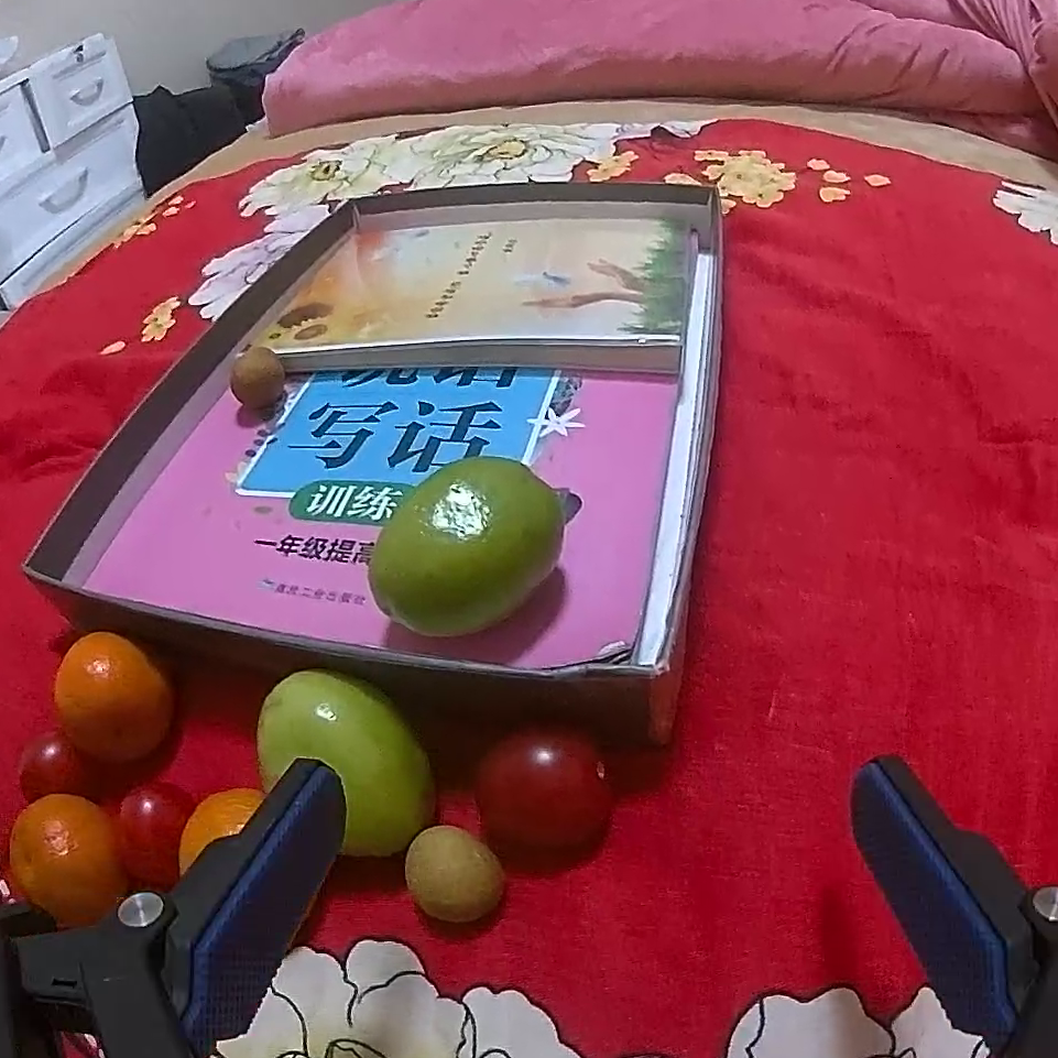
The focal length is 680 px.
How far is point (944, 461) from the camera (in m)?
0.217
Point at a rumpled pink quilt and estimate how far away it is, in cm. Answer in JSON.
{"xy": [831, 37], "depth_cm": 49.5}
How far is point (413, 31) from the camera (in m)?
0.599
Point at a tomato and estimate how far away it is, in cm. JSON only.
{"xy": [543, 789], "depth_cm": 14.5}
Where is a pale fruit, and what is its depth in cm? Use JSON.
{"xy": [451, 871], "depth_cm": 13.8}
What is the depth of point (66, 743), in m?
0.158
